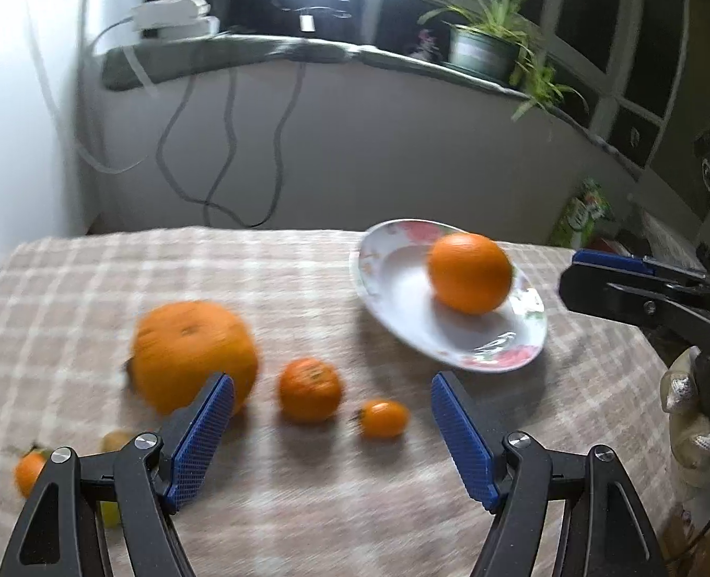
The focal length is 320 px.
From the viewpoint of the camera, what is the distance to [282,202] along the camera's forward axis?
23.40 inches

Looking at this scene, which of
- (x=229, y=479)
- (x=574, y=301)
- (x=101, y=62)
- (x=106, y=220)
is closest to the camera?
(x=574, y=301)

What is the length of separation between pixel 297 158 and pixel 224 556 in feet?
1.847

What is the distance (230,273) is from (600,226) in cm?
93.8

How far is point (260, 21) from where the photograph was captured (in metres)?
0.396

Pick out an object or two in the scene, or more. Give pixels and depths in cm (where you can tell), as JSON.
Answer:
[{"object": "green carton", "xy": [584, 215], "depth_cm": 72.4}, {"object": "plate", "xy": [391, 304]}, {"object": "kumquat", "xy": [383, 417], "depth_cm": 17.2}, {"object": "mandarin", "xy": [310, 390], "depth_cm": 16.3}, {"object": "windowsill plant", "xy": [485, 43], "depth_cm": 47.9}]

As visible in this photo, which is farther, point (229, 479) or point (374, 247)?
point (374, 247)

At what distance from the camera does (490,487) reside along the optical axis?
64 mm

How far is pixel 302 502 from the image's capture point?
141mm

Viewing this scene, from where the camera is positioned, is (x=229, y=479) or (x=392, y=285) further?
(x=392, y=285)

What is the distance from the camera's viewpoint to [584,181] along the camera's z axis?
0.719m

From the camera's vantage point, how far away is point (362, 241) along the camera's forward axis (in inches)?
10.48

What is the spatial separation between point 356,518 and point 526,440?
0.374ft

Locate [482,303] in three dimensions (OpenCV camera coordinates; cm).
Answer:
(10.3, 1.2, 24.4)

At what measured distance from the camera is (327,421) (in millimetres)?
182

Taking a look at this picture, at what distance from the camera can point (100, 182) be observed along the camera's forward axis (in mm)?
436

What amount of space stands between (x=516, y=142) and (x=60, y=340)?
823 millimetres

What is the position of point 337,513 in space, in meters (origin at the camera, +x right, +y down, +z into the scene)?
(-0.007, 0.119, 0.140)
